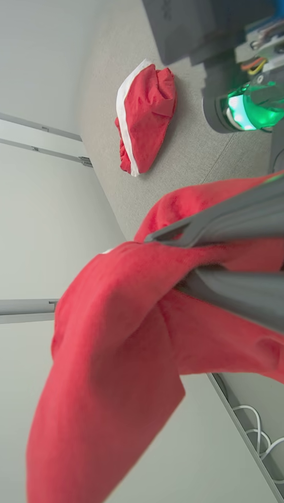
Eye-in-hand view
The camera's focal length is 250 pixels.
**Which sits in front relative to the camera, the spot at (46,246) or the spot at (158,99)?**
That would be the spot at (158,99).

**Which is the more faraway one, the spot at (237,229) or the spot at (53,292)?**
The farther one is the spot at (53,292).

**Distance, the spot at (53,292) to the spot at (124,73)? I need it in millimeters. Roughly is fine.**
654mm or so.

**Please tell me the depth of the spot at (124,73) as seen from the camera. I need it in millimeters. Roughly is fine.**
649mm from the camera.

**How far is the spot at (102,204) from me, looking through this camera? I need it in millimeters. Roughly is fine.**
Somewhere near 1287mm.

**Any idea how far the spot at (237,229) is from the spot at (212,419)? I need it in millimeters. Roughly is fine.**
~752mm

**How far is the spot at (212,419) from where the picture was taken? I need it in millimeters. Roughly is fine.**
648mm.

